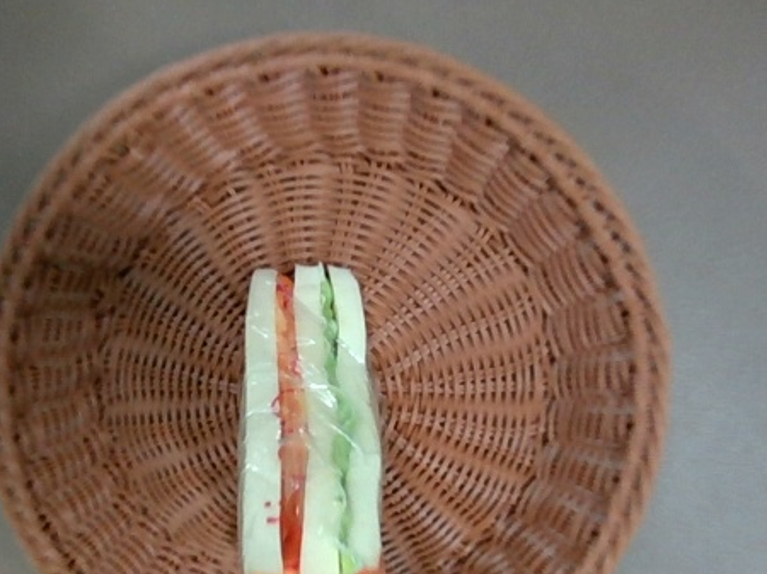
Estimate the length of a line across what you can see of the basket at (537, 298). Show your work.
Real size ≈ 28.8 cm
Edge pixels: (24, 542), (620, 208)
Apparent size = √((620 − 24)² + (542 − 208)²) = 683 px
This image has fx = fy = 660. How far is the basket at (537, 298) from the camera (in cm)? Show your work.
Depth = focal length × real size ÷ apparent size = 660 × 28.8 ÷ 683 = 27.8 cm
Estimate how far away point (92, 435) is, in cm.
32.3
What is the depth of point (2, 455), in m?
0.288
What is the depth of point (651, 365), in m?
0.267
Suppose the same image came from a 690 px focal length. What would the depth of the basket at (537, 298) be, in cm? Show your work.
Depth = focal length × real size ÷ apparent size = 690 × 28.8 ÷ 683 = 29.1 cm
